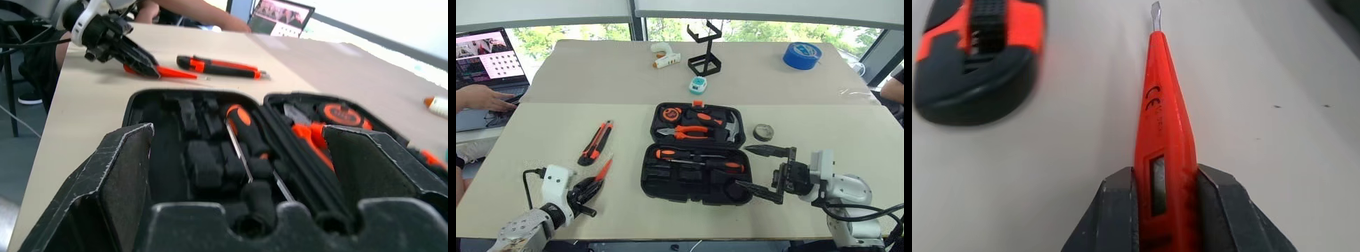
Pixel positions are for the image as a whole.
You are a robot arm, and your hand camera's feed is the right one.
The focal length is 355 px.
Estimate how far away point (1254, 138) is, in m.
0.113
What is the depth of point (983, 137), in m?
0.108
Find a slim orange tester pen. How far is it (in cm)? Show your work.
Location: (1159, 133)
Edges: (1136, 182), (1195, 180)
Apparent size = √((1195 − 1136)² + (182 − 180)²) = 59 px
Real size ≈ 1.5 cm
Depth = focal length × real size ÷ apparent size = 355 × 1.5 ÷ 59 = 9.0 cm
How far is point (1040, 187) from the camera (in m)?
0.101
